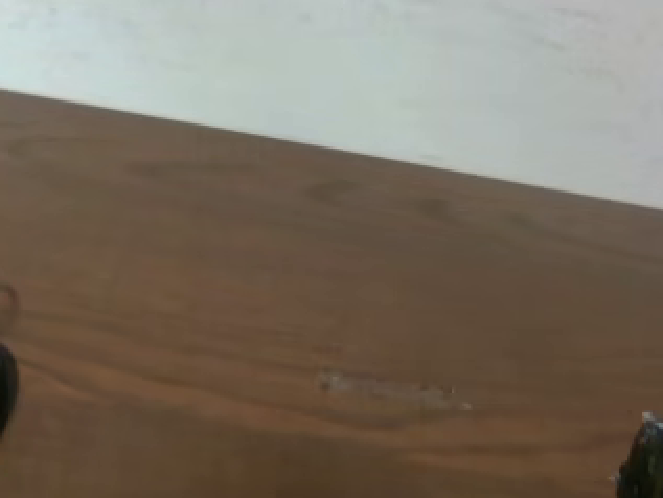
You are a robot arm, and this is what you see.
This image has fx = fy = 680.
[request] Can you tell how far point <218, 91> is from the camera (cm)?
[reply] Around 59 cm
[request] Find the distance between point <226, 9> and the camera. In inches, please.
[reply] Around 22 in
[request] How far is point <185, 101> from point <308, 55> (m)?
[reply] Around 0.12 m
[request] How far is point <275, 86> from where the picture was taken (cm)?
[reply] Around 59 cm
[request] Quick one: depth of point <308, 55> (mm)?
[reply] Around 575 mm
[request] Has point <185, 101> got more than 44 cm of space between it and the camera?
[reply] Yes
